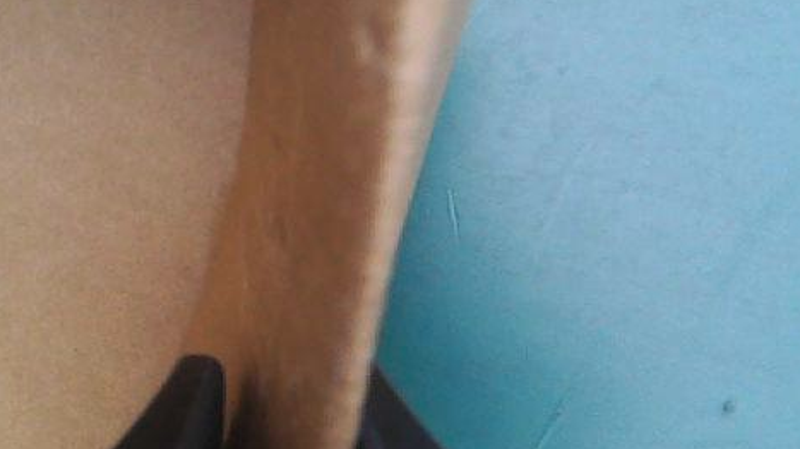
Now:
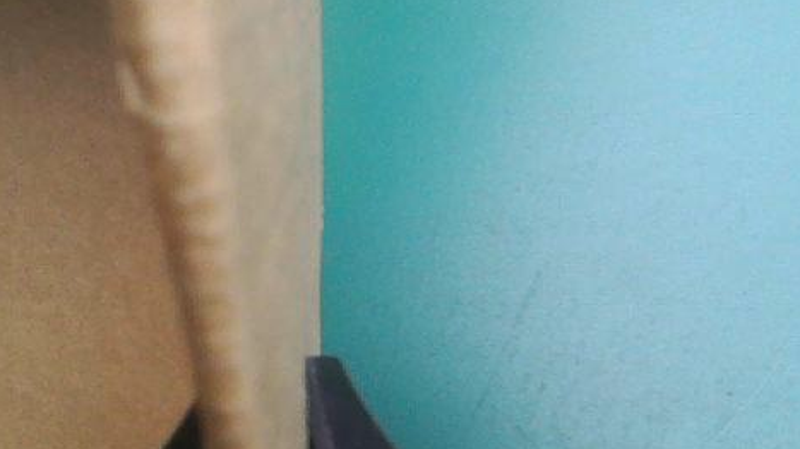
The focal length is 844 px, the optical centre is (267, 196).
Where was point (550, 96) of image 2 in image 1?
out of view
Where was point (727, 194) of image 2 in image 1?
out of view
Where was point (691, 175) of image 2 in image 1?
out of view
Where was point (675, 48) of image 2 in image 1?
out of view
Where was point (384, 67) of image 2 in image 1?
out of view
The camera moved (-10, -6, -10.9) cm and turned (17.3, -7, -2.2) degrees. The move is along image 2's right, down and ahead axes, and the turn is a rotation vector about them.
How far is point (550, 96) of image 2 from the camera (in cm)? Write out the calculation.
Same point in image 1: out of view, so can't triangulate
Depth ≈ 38.3 cm
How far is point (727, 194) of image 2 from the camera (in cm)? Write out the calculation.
Same point in image 1: out of view, so can't triangulate
Depth ≈ 34.6 cm
